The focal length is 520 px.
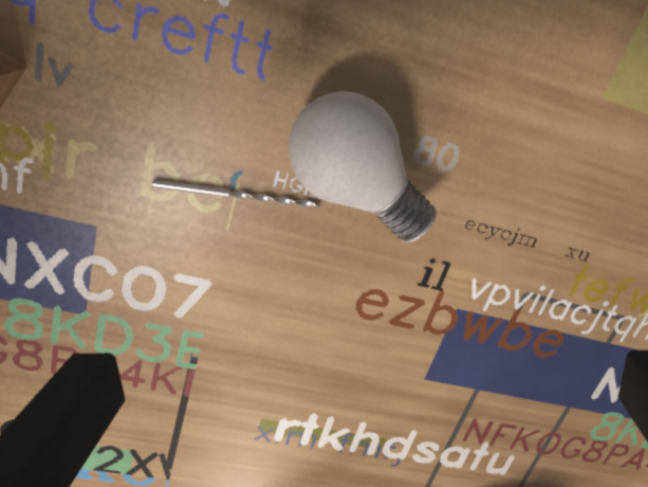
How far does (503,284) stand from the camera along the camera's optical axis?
0.21 m

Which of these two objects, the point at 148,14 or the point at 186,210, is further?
the point at 186,210

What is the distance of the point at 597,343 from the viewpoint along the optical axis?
0.745ft

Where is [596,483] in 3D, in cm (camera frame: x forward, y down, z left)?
(26.8, 12.9, -14.6)

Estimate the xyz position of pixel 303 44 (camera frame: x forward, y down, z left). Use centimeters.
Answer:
(16.8, -6.4, 0.6)

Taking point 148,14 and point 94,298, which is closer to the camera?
point 148,14

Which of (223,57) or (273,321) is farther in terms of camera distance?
(273,321)

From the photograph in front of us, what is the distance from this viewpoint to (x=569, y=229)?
201mm

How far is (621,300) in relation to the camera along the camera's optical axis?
0.713ft

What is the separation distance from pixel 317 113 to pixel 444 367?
13.3 cm

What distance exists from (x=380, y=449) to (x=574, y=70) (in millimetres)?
186

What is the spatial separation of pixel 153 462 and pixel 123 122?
0.512 ft

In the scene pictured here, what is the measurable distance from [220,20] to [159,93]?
0.102 feet

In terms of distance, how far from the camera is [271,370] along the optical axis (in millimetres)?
225

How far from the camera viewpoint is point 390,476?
25.8 cm

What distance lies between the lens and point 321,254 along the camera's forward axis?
0.663 ft

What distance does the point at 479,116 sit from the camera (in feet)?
0.59
